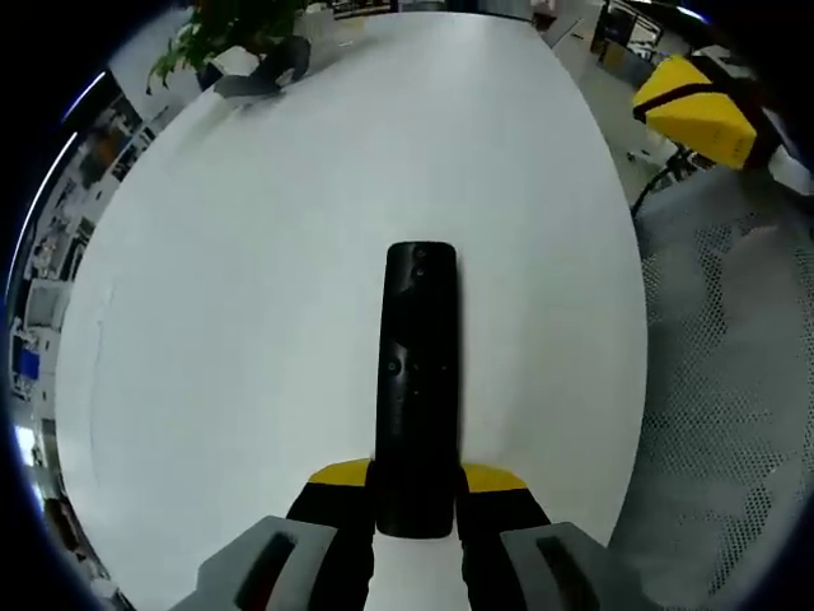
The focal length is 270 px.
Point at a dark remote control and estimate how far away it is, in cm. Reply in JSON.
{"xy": [416, 465], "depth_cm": 10.2}
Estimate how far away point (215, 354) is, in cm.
14.2
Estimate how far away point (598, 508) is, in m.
0.105
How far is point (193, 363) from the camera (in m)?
0.141
